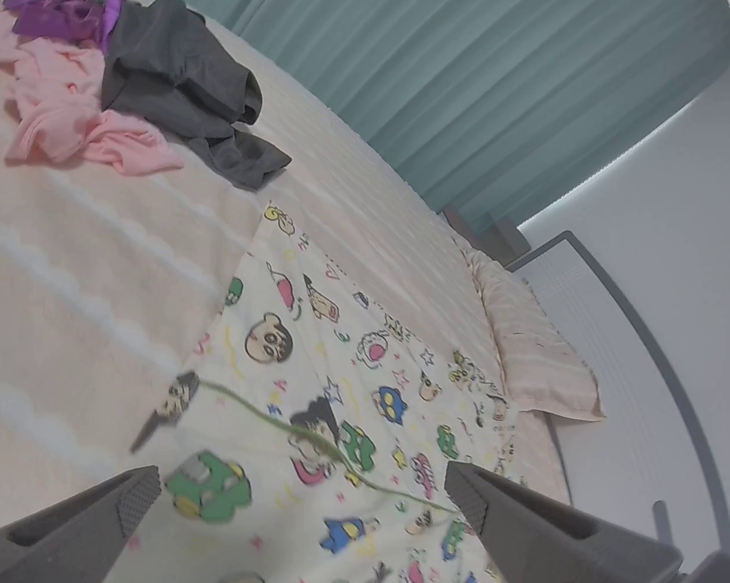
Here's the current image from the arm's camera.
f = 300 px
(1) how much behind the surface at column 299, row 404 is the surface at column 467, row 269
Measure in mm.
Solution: 849
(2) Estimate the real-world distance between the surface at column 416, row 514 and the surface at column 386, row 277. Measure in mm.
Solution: 343
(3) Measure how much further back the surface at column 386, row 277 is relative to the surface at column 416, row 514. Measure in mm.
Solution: 246
